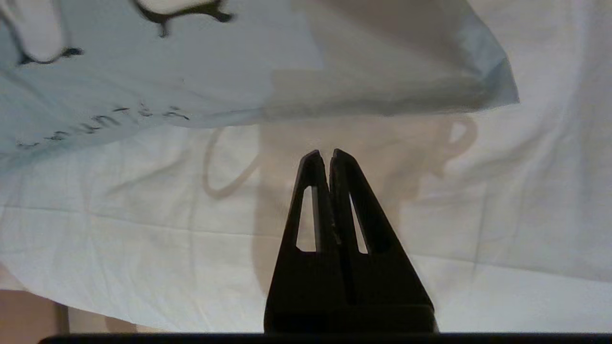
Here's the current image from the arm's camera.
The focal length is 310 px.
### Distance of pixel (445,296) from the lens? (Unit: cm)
Around 20.1 cm

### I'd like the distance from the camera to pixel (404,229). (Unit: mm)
Around 212 mm

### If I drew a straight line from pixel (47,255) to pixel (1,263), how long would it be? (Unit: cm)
Around 10.7 cm

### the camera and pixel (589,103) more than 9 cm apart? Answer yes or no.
Yes

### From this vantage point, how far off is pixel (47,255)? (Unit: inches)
Around 14.7 in

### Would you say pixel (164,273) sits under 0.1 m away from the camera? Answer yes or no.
No

